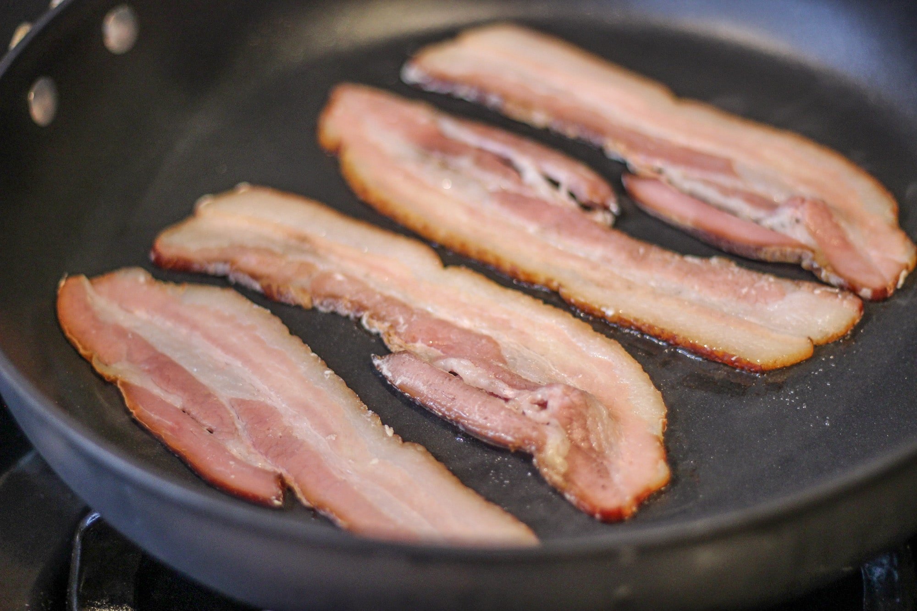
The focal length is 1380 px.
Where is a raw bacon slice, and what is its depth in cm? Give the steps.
Pixel: (568, 239)
Edges: (319, 129), (836, 338)
Apparent size = sqrt((836 - 319)^2 + (338 - 129)^2) = 558 px
Actual size ≈ 17.0 cm
Depth = focal length * actual size / apparent size = 1380 * 17.0 / 558 = 42.0 cm
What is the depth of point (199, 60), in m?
0.485
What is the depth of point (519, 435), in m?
0.367
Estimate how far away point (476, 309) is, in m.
0.403
